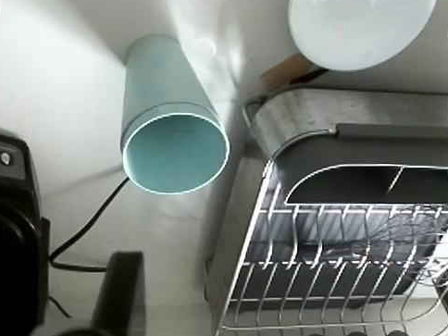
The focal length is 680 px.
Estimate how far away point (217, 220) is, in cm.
81.9
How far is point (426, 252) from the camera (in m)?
0.85
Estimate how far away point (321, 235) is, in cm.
78.1
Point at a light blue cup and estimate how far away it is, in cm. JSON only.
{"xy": [172, 132], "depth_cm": 59.6}
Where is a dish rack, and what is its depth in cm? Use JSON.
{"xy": [357, 251], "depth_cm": 78.0}
